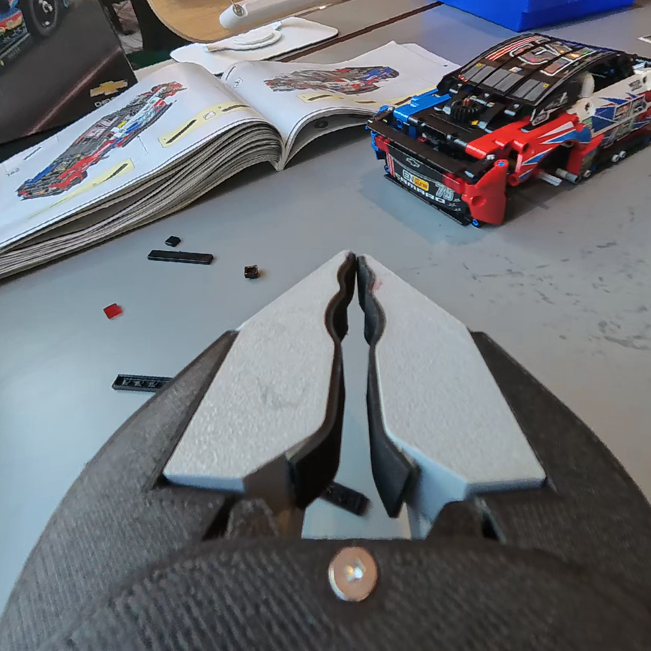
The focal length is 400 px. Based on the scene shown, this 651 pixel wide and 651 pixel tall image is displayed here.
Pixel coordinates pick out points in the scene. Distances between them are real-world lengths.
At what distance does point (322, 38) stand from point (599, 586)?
684 mm

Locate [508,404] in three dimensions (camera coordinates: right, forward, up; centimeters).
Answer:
(3.6, 7.6, -1.5)

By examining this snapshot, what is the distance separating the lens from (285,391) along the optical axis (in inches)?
3.23

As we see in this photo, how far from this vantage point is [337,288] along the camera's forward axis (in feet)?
0.362

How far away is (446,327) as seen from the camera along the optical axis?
3.73 inches

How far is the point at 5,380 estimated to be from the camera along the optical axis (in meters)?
0.244

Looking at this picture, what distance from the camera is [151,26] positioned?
1.814 metres

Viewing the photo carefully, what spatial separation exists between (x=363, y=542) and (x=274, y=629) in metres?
0.014

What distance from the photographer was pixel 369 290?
0.112 m

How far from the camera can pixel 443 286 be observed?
23.3cm

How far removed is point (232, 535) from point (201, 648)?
1.4 cm

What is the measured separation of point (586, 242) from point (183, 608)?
0.273 metres

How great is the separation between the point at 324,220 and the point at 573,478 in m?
0.254

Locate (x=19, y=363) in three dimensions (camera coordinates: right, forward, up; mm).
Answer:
(-175, 251, -20)

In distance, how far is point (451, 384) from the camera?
8.1cm

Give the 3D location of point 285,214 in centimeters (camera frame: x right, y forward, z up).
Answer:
(-2.8, 30.3, 8.7)

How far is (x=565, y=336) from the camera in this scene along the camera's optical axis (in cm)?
19.9
